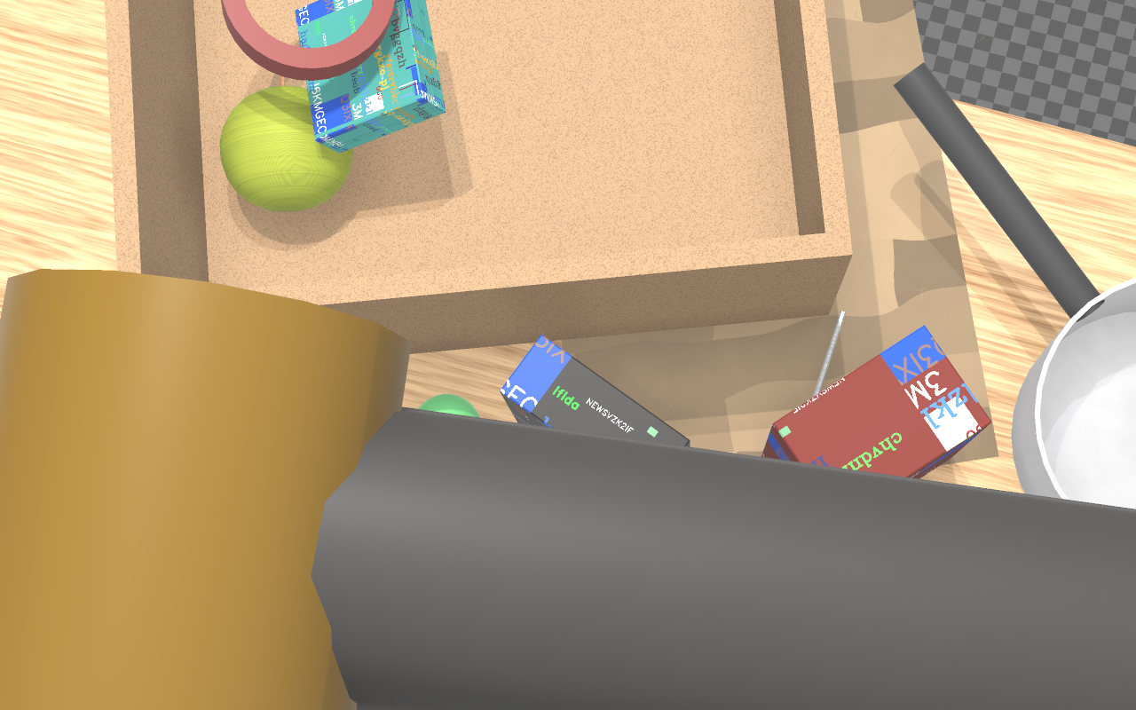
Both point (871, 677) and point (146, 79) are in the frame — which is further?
point (146, 79)

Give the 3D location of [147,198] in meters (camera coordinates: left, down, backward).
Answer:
(0.237, -0.088, -1.117)

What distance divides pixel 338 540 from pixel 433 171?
32.13 inches

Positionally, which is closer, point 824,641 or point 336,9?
point 824,641

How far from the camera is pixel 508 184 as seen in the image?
4.123ft

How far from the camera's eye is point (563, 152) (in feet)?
4.13

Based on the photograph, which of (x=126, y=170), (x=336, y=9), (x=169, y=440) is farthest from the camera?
(x=336, y=9)

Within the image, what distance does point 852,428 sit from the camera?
41.61 inches

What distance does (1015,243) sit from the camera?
114.0 cm

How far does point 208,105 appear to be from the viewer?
1.28 m

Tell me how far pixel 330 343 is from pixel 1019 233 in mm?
742

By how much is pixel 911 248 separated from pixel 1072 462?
0.16m

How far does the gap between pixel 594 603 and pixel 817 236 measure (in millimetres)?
625

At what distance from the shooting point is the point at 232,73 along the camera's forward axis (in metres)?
1.28

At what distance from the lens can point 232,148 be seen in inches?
47.11

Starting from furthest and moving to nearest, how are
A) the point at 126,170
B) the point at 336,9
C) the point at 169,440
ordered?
the point at 336,9 → the point at 126,170 → the point at 169,440

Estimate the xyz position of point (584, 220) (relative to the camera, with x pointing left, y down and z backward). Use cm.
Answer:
(-1.0, -8.5, -125.0)

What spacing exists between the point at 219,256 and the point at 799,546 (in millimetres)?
829

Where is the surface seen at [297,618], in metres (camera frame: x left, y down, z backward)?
(0.062, 0.060, -0.455)

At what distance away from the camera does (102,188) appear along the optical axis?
1.27 meters

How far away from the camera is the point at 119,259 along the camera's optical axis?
108.9 centimetres

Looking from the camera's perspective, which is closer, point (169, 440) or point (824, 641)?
point (169, 440)

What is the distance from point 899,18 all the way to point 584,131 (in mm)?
214
